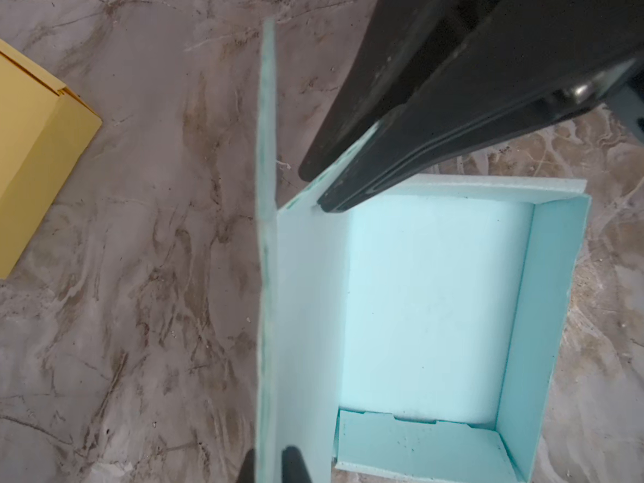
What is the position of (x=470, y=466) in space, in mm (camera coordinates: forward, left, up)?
(216, -83, -120)

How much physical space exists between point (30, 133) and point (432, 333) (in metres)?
0.304

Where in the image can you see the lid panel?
(308,316)

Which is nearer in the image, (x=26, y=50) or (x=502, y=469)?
(x=502, y=469)

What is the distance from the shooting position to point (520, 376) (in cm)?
22.9

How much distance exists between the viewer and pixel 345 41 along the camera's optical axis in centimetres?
28.2

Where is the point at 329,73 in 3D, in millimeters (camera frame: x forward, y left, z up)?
(279, -3, 114)

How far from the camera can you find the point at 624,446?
0.243 meters

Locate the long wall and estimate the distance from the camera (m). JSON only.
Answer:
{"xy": [547, 328], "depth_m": 0.214}

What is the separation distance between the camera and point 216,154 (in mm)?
276

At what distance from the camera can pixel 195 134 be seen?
279 mm

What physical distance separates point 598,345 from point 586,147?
0.117 meters

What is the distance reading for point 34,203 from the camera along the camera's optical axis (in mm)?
261

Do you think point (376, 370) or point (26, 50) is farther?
point (26, 50)

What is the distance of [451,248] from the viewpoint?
0.238m

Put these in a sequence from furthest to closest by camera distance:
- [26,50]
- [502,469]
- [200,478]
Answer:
[26,50], [200,478], [502,469]

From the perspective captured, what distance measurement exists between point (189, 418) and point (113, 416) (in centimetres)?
6.2

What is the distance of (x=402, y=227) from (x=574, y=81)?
0.542ft

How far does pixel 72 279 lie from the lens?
27.0cm
